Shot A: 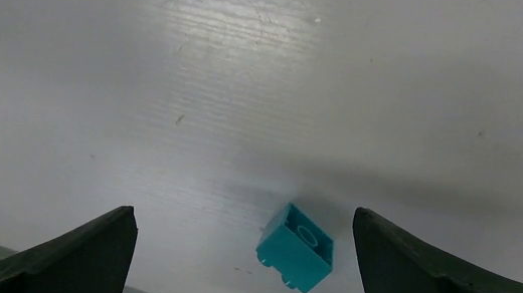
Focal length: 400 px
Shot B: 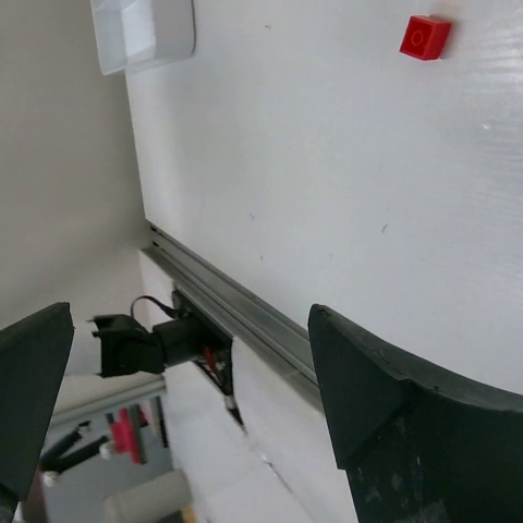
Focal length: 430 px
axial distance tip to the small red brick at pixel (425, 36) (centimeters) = 12.3
